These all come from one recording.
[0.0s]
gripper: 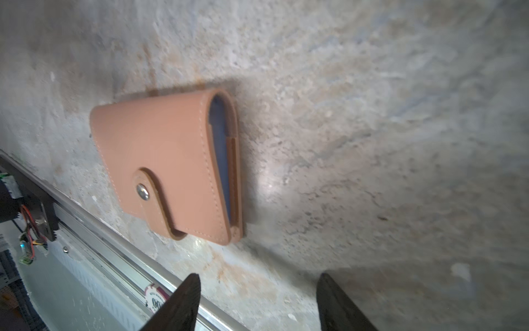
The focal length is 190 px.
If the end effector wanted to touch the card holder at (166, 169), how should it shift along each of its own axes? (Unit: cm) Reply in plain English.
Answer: It needs 4.8 centimetres to the left, 4.7 centimetres up and 2.5 centimetres forward.
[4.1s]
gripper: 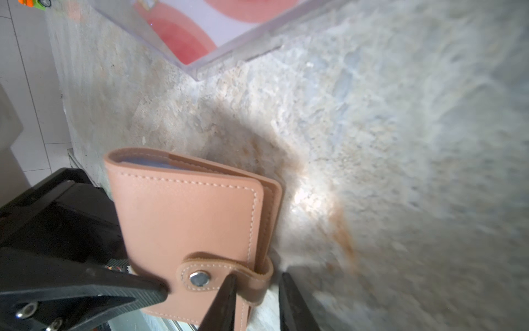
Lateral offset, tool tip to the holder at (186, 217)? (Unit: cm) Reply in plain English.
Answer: 3.2 centimetres to the left, more or less.
